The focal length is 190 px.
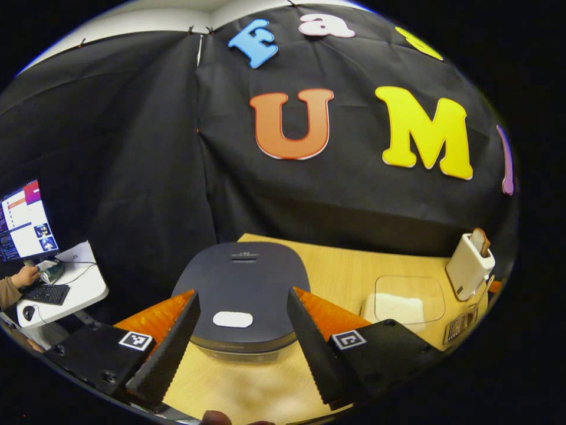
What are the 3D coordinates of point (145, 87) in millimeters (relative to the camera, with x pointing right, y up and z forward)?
(-547, 635, 463)

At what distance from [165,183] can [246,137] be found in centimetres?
41.0

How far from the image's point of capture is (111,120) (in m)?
0.416

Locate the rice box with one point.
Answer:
(401, 302)

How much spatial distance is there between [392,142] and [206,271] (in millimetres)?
601

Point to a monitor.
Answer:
(21, 219)

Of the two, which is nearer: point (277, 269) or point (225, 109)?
point (277, 269)

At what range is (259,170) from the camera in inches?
26.97

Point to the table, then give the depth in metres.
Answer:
(342, 274), 0.509 metres

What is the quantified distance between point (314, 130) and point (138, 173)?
70.9 centimetres

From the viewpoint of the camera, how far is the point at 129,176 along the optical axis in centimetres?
55.7

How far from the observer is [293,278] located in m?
0.266

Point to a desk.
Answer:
(83, 294)

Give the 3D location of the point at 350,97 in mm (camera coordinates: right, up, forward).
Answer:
(239, 407, 464)

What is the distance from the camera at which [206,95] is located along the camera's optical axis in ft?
2.127

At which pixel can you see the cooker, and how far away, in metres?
(242, 295), 0.232 metres

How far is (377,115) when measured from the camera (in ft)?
1.453

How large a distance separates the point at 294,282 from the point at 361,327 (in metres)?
0.190

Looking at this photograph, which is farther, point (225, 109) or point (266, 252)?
point (225, 109)

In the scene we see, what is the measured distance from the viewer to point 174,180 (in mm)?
701

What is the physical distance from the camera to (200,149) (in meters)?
0.748

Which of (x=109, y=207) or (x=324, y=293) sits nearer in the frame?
(x=324, y=293)
